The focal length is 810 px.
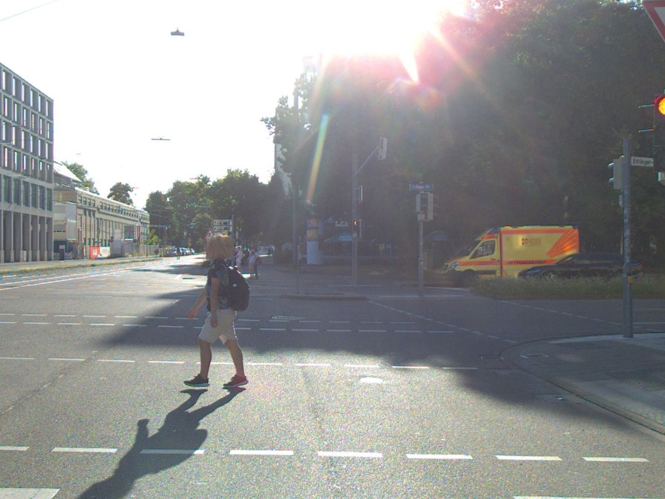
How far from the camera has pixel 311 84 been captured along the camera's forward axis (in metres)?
51.5

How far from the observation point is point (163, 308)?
2074 centimetres

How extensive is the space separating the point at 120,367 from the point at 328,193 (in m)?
36.1

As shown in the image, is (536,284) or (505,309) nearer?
(505,309)

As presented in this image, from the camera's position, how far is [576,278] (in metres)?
26.8

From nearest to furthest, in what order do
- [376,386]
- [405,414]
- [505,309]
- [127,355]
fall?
[405,414], [376,386], [127,355], [505,309]

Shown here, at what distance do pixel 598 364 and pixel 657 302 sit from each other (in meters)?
13.1

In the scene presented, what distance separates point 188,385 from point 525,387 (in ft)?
13.5

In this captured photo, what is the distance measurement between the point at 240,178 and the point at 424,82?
31643 millimetres

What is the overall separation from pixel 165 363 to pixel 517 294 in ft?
52.5

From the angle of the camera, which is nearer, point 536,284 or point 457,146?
point 536,284

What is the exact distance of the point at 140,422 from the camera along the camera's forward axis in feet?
24.2

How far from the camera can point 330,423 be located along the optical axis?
764 cm

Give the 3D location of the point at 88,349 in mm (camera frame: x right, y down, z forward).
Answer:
(-3819, 1486, 12479)

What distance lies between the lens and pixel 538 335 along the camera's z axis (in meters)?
16.2

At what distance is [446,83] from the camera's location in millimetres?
43562

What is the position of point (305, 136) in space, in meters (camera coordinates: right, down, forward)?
(-1.73, -6.81, 51.00)

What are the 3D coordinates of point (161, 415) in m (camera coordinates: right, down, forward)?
(-1.63, 1.51, 7.66)

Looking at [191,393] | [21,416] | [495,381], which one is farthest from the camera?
[495,381]

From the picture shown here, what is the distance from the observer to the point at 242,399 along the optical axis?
8.72 m

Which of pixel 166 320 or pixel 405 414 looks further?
pixel 166 320

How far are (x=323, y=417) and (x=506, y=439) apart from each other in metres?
1.75

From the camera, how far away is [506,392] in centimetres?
961
